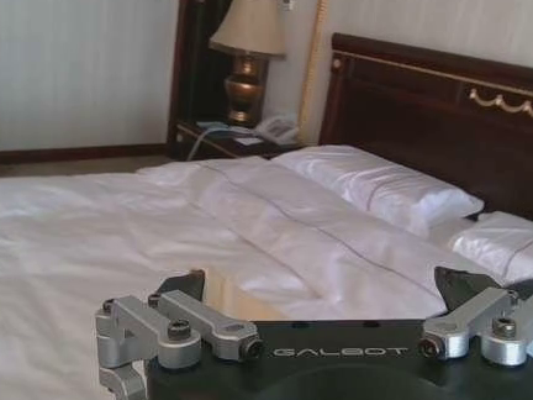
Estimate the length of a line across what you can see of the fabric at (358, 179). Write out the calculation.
Real size: about 75.3 cm
Opposite edges: (292, 153), (457, 219)
Apparent size = sqrt((457 - 292)^2 + (219 - 153)^2) = 178 px
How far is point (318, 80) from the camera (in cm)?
262.7
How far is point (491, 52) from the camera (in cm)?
191.9
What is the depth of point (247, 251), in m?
1.31
